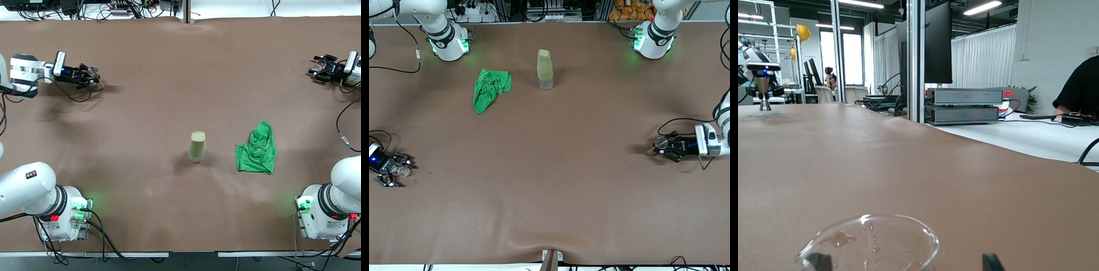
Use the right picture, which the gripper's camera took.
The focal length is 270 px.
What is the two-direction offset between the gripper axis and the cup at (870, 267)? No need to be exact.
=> 22 millimeters left / 5 millimeters down
